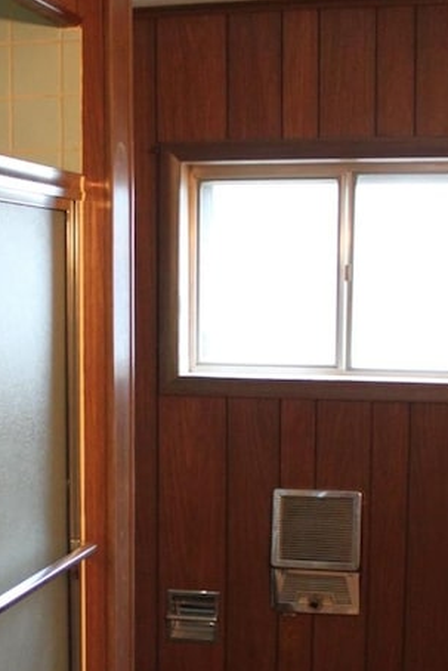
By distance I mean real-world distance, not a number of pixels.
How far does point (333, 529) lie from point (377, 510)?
0.43 feet

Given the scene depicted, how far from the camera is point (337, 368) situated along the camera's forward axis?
368 cm

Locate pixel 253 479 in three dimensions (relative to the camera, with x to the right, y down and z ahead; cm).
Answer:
(8, 40, 364)

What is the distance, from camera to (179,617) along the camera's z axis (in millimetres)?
3686

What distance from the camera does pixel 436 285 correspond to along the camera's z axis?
366 cm

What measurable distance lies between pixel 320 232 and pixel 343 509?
0.77m

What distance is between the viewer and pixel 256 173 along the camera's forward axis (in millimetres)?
3691

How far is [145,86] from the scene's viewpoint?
12.0 feet

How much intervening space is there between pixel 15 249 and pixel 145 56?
4.64ft

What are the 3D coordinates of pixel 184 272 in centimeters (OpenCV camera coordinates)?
(-11, -17, 368)

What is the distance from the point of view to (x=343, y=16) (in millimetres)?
3575

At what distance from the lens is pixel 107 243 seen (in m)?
2.69

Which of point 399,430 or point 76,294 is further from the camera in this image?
point 399,430

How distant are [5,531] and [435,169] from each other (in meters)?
1.78

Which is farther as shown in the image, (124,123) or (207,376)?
(207,376)

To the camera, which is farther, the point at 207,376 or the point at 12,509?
the point at 207,376

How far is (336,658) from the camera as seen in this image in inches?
142

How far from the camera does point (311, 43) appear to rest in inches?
141

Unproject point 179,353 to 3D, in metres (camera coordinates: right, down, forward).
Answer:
(-0.12, 0.05, 3.67)

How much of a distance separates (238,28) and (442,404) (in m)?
1.14

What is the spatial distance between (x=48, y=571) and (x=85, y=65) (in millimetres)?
1003
